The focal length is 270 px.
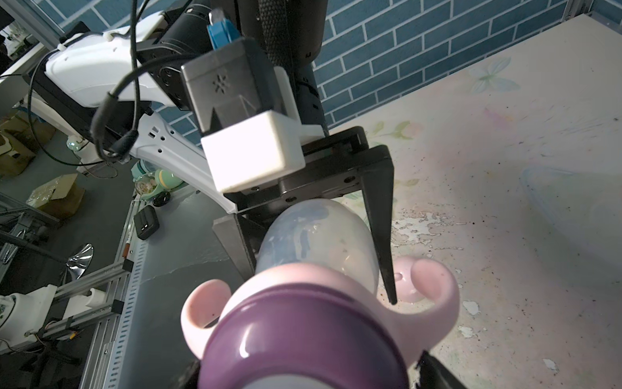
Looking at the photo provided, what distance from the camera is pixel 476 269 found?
42.3cm

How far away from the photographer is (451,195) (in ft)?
1.654

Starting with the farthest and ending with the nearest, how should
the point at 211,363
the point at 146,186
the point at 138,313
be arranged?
the point at 146,186 → the point at 138,313 → the point at 211,363

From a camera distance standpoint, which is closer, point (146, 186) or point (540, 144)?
point (540, 144)

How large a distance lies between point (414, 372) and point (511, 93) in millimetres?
568

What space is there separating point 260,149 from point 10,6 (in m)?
0.697

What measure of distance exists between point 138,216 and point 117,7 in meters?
0.502

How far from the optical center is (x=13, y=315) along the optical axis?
2.202ft

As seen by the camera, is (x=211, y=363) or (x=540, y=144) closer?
(x=211, y=363)

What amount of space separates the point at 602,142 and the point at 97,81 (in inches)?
29.33

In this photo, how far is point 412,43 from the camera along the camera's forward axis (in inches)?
26.04

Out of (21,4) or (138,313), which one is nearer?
(21,4)

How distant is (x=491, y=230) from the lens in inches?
17.59

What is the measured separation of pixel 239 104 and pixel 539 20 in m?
0.873

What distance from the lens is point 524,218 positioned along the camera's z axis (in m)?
0.440

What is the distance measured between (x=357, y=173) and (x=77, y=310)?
0.926 m

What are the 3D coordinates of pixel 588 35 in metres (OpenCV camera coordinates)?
(0.572, -0.304, 0.597)

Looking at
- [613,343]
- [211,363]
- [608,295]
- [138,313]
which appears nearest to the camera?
[211,363]

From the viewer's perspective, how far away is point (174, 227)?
737mm

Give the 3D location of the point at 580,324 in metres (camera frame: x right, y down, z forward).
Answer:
(0.351, 0.160, 0.346)

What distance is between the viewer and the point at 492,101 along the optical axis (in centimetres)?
58.9

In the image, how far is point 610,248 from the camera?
38.1 cm

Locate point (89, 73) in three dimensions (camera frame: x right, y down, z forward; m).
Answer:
(-0.247, -0.124, 0.301)
